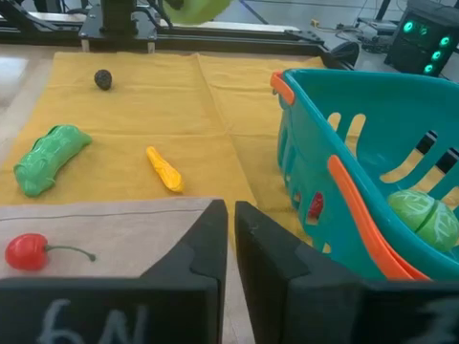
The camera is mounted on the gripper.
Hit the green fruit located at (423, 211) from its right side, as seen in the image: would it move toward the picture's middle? yes
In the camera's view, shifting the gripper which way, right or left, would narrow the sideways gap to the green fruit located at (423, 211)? right
